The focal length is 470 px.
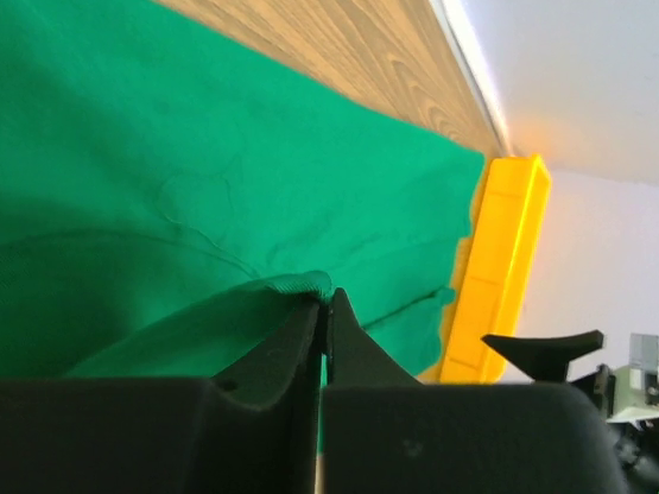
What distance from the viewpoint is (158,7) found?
0.511ft

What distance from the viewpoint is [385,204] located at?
349mm

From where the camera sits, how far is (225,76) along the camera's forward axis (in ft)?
0.615

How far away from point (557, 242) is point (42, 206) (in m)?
0.883

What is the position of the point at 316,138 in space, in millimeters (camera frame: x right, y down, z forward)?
(-7, -59, 252)

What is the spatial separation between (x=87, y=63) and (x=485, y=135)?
54.8cm

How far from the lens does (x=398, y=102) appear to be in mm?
350

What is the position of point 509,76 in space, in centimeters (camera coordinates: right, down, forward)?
(21.7, -20.5, 54.5)

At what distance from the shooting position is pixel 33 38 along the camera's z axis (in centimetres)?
12.3

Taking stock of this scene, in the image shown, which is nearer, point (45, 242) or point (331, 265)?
point (45, 242)

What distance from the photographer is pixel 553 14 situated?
0.409 meters

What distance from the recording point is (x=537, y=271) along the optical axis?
0.867 m

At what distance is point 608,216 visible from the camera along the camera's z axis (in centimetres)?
81.8

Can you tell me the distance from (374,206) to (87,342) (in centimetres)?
21.4

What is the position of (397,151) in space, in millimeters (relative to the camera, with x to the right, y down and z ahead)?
(49, -69, 335)

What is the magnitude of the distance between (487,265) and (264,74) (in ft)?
1.724

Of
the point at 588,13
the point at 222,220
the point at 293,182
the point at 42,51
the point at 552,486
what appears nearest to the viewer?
the point at 552,486

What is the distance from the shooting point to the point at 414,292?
19.18 inches

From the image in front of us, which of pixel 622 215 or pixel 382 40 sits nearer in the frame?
pixel 382 40

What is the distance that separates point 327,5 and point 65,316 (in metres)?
0.195

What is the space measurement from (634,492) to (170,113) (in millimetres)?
532

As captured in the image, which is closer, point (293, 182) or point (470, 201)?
point (293, 182)

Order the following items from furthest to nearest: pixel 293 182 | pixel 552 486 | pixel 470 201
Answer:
pixel 470 201, pixel 293 182, pixel 552 486
